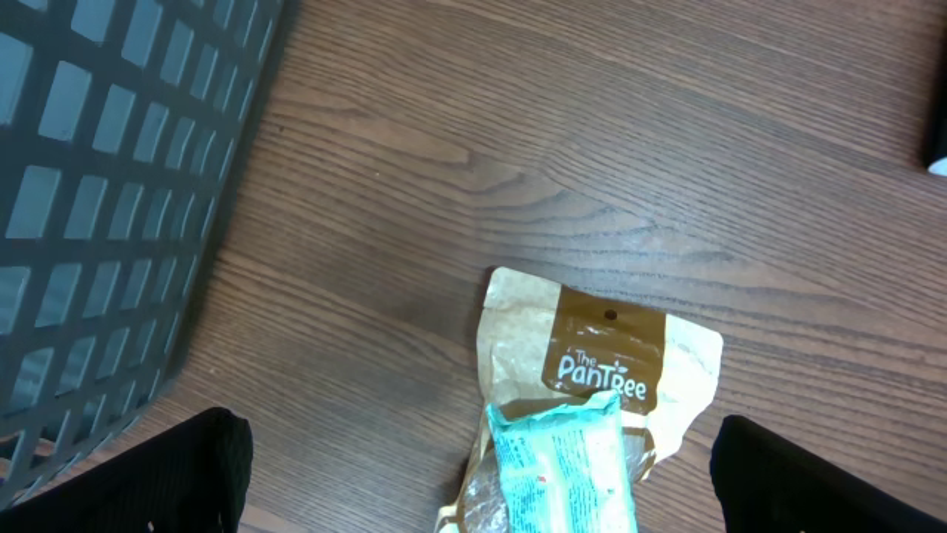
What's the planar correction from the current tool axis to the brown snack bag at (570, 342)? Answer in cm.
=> right: 5.7 cm and down: 9.4 cm
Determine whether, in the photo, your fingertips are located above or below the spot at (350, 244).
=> below
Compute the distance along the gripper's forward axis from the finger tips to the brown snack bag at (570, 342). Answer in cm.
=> approximately 16.7 cm
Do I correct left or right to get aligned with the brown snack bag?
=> right
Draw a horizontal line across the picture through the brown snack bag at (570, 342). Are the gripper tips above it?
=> no
